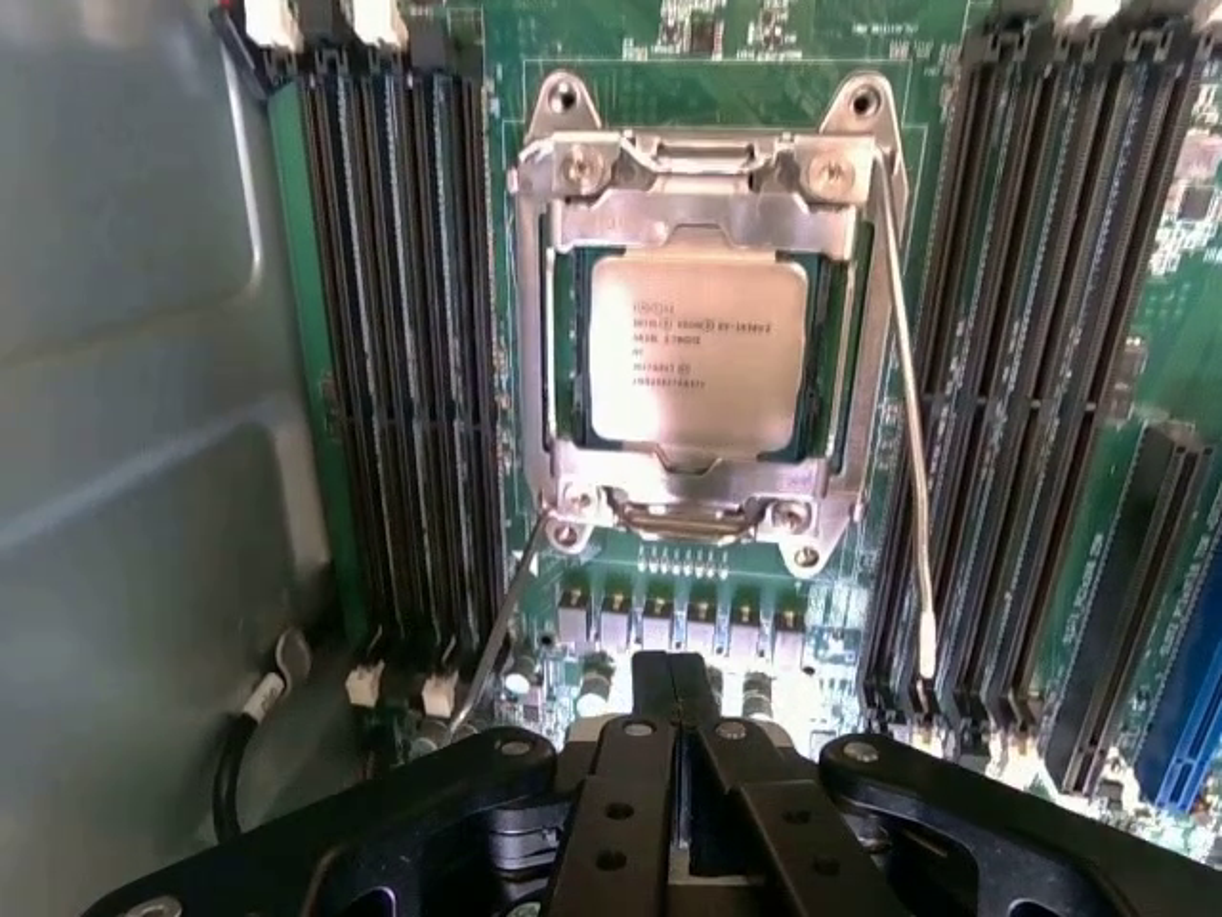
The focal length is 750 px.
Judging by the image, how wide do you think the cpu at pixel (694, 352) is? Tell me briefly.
The width across the cpu at pixel (694, 352) works out to 0.044 metres.

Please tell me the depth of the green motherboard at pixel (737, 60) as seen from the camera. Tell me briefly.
From the lens, the green motherboard at pixel (737, 60) is about 0.139 metres away.

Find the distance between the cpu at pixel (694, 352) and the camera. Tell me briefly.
Along the camera's viewing axis, the cpu at pixel (694, 352) is 0.153 metres out.

